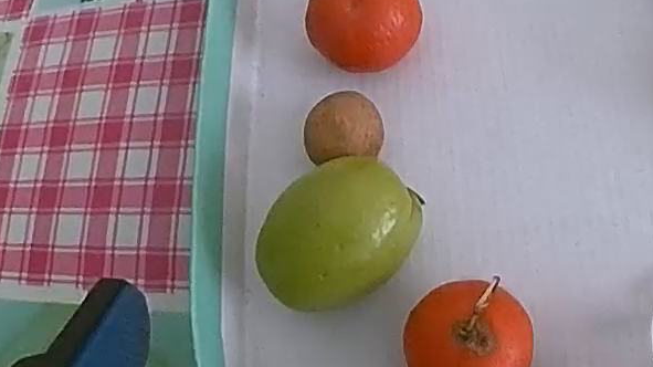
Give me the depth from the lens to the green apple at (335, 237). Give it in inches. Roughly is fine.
The green apple at (335, 237) lies at roughly 7 in from the camera.
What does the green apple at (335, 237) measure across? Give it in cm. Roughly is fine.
The green apple at (335, 237) measures 5 cm across.
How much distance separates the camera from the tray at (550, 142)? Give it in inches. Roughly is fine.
In this image, the depth of the tray at (550, 142) is roughly 9 in.
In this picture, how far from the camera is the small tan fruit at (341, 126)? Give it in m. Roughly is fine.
The small tan fruit at (341, 126) sits 0.21 m from the camera.
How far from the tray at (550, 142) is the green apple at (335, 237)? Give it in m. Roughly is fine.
The Euclidean distance from the green apple at (335, 237) to the tray at (550, 142) measures 0.08 m.
